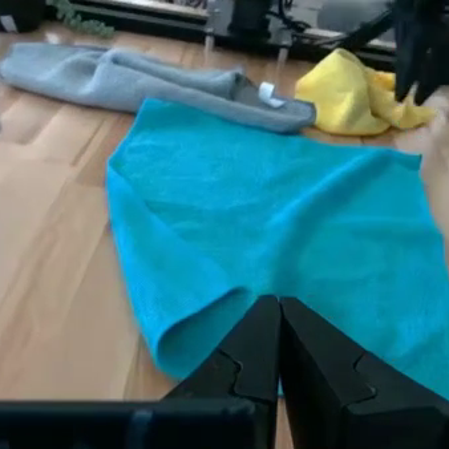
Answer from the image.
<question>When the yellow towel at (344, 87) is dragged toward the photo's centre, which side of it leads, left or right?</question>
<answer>Left.</answer>
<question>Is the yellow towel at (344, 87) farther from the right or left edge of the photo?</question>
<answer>Left.</answer>
